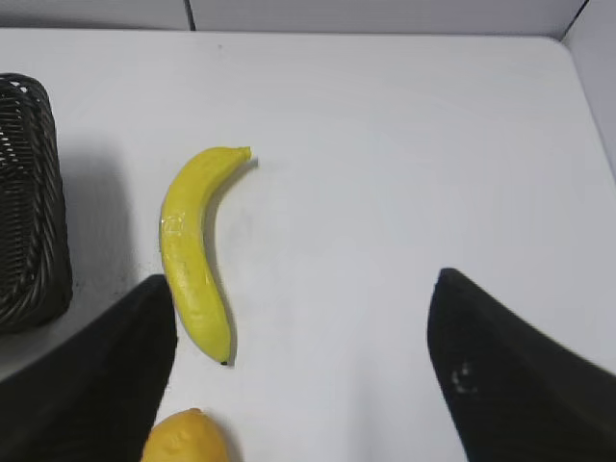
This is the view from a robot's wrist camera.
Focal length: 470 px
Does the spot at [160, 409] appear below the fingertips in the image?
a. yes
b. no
a
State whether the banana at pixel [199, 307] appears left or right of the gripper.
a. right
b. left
b
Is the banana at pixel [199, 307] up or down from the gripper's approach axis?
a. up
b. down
b
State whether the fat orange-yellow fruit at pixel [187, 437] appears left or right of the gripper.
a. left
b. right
a
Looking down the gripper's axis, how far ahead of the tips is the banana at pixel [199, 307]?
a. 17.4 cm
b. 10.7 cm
a
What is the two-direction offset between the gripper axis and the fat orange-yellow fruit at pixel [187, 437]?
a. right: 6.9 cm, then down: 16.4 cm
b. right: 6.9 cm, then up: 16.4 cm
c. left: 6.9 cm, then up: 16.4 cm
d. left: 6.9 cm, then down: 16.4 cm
d
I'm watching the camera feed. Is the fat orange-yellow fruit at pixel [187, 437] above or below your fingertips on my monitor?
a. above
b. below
b
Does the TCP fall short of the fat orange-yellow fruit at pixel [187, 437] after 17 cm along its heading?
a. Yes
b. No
b
